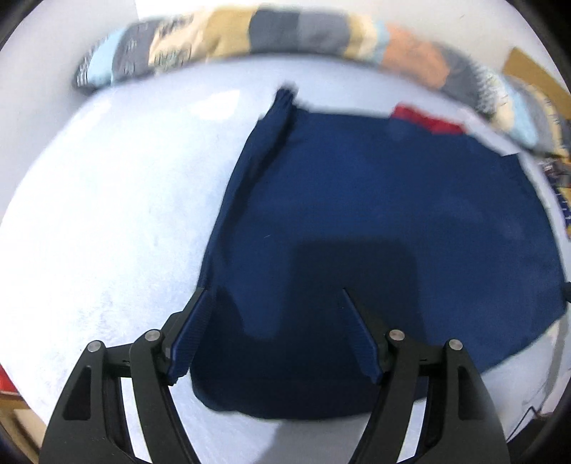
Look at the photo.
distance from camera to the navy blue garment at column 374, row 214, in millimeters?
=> About 154 millimeters.
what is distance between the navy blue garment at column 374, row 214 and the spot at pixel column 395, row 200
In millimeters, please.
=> About 27 millimeters.
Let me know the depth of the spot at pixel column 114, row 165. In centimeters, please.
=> About 22.7 centimeters.
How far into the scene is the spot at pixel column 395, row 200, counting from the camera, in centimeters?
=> About 15.9 centimeters.
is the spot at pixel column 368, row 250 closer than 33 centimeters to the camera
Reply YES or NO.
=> YES.
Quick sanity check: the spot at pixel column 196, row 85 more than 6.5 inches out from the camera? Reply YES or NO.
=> YES.
